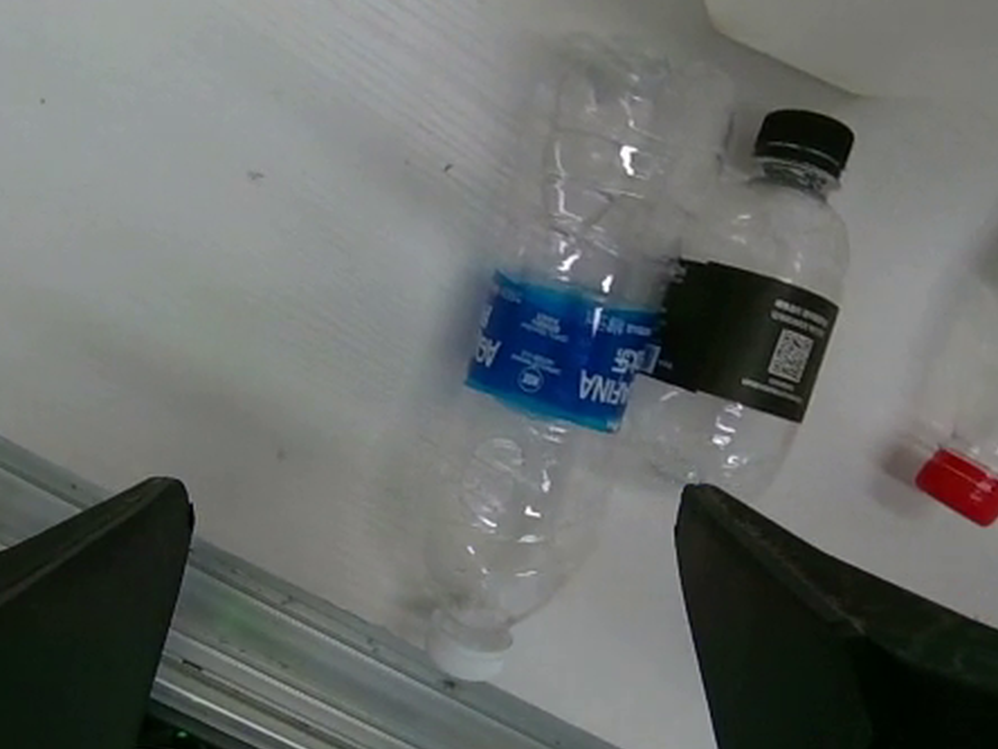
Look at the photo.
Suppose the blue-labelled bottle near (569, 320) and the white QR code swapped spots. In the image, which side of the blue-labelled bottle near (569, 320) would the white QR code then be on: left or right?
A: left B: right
A
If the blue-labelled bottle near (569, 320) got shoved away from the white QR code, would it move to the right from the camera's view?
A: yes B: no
B
